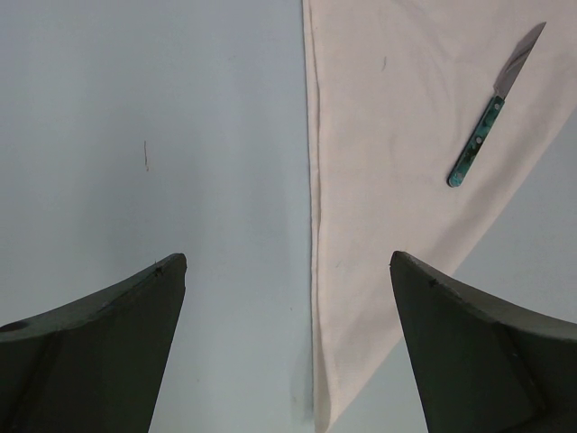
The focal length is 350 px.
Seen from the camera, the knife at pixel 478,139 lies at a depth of 36.3 cm.
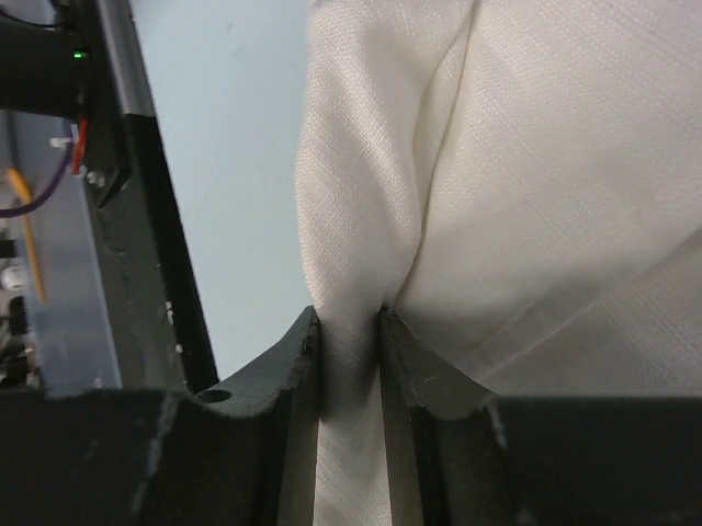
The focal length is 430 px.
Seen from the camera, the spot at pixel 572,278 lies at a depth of 10.7 cm.
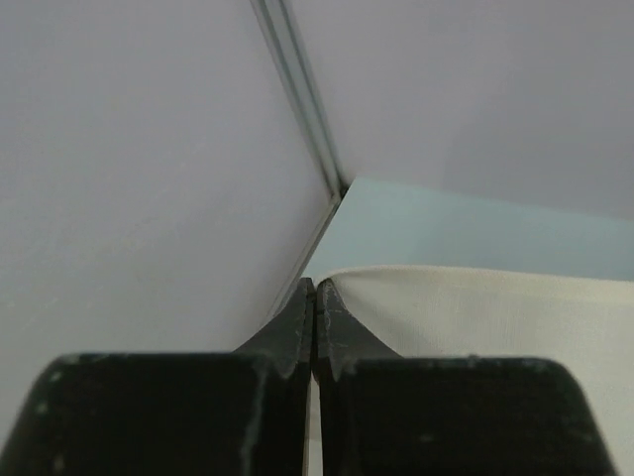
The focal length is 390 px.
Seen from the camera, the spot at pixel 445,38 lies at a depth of 39.6 cm.
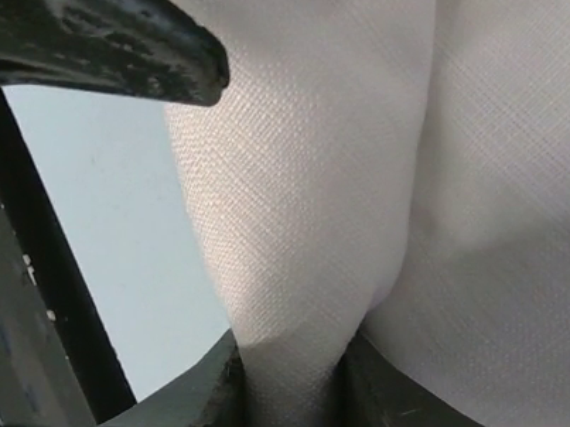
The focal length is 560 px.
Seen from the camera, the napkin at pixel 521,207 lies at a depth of 11.3 cm.
